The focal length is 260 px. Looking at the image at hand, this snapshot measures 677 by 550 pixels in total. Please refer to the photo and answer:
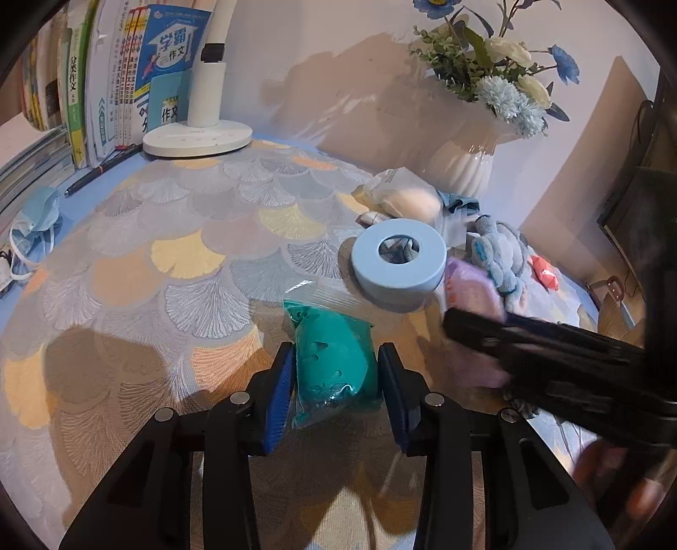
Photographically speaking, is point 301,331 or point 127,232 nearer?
point 301,331

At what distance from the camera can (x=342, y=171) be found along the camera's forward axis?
301 millimetres

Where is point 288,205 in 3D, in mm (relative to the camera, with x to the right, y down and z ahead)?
(-41, -69, 222)

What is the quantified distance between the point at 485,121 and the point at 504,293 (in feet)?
0.698

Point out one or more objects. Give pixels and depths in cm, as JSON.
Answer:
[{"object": "patterned tablecloth", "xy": [178, 270], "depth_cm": 14.2}, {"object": "white vase", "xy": [463, 163], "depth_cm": 27.8}, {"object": "teal packet", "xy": [334, 364], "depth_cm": 10.0}]

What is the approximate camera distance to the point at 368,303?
0.574ft

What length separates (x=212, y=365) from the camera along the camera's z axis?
0.374ft

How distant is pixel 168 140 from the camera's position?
0.233 metres

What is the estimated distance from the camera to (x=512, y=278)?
231 mm

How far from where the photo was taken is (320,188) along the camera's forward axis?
25.9 cm

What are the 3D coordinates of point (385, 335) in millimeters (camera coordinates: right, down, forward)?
(32, 34, 161)

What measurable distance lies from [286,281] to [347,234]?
0.079m

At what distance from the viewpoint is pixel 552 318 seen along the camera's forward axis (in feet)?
0.854

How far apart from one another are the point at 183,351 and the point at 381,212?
224 millimetres

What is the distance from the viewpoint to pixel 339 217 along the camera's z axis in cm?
23.4

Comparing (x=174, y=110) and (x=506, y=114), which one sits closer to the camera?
(x=506, y=114)

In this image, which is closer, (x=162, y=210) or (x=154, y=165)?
(x=162, y=210)

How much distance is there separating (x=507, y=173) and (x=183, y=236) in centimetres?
49.0
